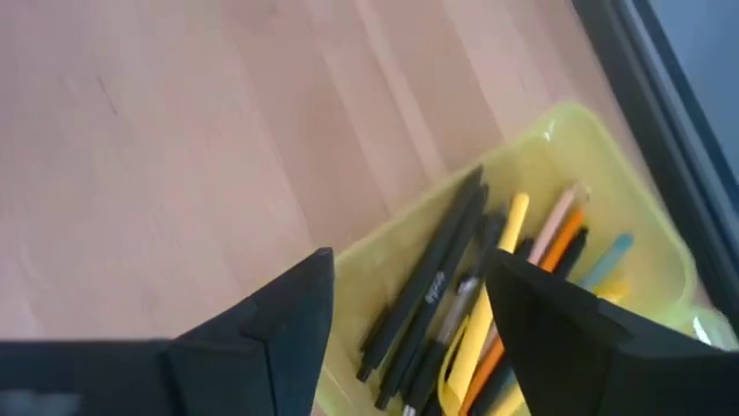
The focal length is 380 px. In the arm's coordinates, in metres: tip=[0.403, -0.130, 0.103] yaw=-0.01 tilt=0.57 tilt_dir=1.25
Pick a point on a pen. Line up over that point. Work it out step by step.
Pen: pixel (394, 317)
Going straight down, the gripper lands at: (350, 273)
Offset right in the image ≈ 0.024 m
Offset up in the image ≈ -0.023 m
Image right, in the arm's axes = (cos(yaw), sin(yaw)) = (cos(-0.01), sin(-0.01)) = (1.000, -0.010)
Image up, in the arm's axes = (-sin(yaw), cos(yaw)) = (0.010, 1.000)
Move = offset right * image right + offset up * image up = 0.024 * (1.000, -0.010) + (-0.023) * (0.010, 1.000) = (0.024, -0.023) m
New position = tip + move = (0.403, -0.130) + (0.024, -0.023) = (0.427, -0.153) m
Length of the move = sqrt(0.024^2 + (-0.023)^2) = 0.033 m
Lined up to begin with (within 0.02 m)? 0.033 >= 0.02, so no
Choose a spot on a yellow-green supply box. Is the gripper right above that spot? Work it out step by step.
Yellow-green supply box: pixel (566, 151)
Going straight down, the gripper lands at: (350, 273)
Offset right in the image ≈ 0.143 m
Offset up in the image ≈ 0.080 m
Image right, in the arm's axes = (cos(yaw), sin(yaw)) = (cos(-0.01), sin(-0.01)) = (1.000, -0.010)
Image up, in the arm's axes = (-sin(yaw), cos(yaw)) = (0.010, 1.000)
Move = offset right * image right + offset up * image up = 0.143 * (1.000, -0.010) + 0.080 * (0.010, 1.000) = (0.144, 0.079) m
New position = tip + move = (0.403, -0.130) + (0.144, 0.079) = (0.547, -0.051) m
Length of the move = sqrt(0.144^2 + 0.079^2) = 0.164 m
Lined up (within 0.02 m)? 0.164 >= 0.02, so no
